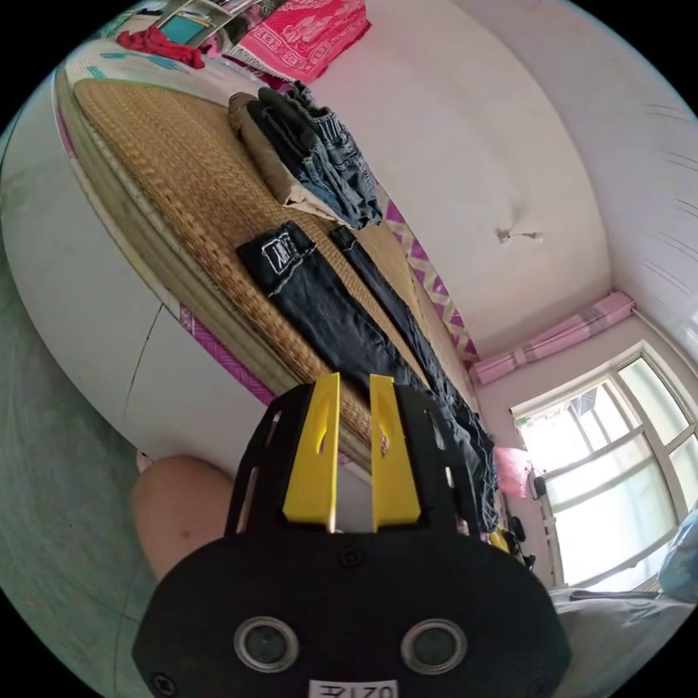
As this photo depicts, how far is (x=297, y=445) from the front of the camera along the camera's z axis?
0.079 meters

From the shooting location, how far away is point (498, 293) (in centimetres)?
193.8

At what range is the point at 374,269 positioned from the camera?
55.8cm

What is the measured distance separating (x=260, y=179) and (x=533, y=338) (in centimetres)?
271.8

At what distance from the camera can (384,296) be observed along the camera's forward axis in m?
0.528

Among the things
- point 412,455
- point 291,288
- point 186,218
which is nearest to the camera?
point 412,455

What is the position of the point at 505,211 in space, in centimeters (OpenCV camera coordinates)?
(123.8, -114.3, 150.4)

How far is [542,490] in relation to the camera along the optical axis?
115.0 centimetres

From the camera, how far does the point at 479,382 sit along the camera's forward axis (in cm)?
217.5

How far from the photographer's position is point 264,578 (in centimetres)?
3.5

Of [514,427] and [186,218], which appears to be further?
[514,427]

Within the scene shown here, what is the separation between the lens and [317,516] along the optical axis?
5.6cm

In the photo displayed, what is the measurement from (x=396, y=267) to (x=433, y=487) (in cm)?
104.2

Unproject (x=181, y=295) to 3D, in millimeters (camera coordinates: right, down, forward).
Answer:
(-124, -42, 150)

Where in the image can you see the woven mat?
(161, 173)

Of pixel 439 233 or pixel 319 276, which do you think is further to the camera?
pixel 439 233

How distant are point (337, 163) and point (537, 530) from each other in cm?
208.3

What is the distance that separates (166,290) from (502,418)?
2305 millimetres

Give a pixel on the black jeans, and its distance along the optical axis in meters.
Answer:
(330, 308), 0.281 meters
